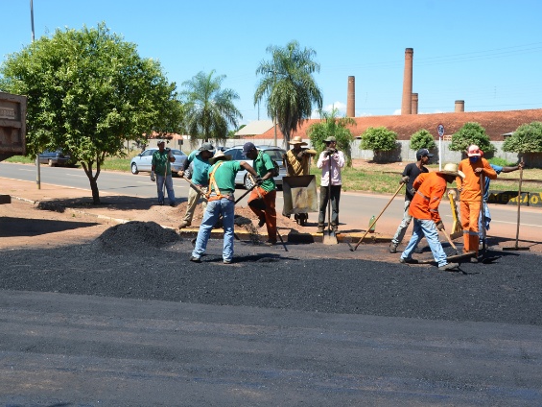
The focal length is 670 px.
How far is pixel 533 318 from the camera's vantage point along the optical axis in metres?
6.91

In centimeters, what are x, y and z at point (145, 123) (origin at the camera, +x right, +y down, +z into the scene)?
(-309, -197, 1651)

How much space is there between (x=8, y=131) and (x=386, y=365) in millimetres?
9664

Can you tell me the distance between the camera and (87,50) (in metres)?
16.5

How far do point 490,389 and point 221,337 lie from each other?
7.78ft

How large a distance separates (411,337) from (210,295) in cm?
246

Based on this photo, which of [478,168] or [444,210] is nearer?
[478,168]

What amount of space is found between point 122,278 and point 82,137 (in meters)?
8.44

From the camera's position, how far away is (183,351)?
18.5 ft

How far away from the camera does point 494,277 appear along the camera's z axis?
8.71m

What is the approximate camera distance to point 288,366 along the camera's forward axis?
534cm

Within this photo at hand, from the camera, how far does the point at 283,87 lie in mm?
41344

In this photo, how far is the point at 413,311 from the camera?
7.11 meters

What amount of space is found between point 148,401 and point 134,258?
523 cm

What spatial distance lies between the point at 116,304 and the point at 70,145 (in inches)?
377

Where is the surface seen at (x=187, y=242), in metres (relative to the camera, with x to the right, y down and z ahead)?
(-1.40, 0.65, 11.28)

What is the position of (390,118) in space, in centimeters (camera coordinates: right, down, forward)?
(1054, -746, 5904)

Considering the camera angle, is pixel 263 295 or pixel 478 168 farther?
pixel 478 168

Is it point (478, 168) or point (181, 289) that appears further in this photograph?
point (478, 168)

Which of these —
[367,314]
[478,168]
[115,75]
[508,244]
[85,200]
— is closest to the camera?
[367,314]

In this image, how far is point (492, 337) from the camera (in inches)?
245

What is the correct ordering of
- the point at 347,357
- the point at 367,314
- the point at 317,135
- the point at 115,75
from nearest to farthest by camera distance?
the point at 347,357 < the point at 367,314 < the point at 115,75 < the point at 317,135

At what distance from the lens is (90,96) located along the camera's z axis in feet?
51.8
